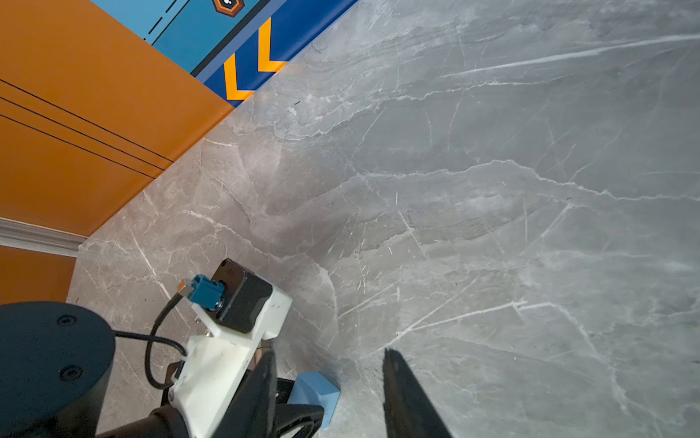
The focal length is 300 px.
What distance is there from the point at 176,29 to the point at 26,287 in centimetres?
67.6

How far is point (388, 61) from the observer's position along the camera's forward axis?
0.349 m

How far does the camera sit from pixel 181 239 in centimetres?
48.1

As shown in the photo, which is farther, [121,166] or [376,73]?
[121,166]

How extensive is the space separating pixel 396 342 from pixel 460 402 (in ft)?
0.187

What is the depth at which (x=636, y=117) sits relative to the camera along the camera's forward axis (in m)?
0.215

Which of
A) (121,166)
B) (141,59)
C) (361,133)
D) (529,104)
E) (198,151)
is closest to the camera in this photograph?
(529,104)

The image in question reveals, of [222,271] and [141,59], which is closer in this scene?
[222,271]

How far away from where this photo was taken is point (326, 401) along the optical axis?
0.847 feet

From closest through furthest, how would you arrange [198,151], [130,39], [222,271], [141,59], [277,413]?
[222,271] → [277,413] → [130,39] → [141,59] → [198,151]

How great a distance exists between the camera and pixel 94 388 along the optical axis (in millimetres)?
108

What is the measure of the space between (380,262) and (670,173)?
0.672 feet

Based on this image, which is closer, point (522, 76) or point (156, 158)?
point (522, 76)

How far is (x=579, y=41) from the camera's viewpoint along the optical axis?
0.807 feet

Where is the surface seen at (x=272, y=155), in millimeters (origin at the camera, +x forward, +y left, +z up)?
(415, 113, 87)

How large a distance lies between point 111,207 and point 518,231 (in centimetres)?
83.4

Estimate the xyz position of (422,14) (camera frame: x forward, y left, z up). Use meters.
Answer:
(0.340, -0.085, 0.225)

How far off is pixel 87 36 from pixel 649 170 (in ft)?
2.102

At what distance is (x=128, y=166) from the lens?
23.50 inches

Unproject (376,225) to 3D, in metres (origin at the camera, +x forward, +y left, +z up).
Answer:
(0.298, -0.025, -0.005)

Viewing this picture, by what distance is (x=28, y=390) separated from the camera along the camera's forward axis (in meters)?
0.097

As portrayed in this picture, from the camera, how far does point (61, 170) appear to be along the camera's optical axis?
56.0 centimetres

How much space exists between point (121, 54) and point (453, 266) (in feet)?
1.775
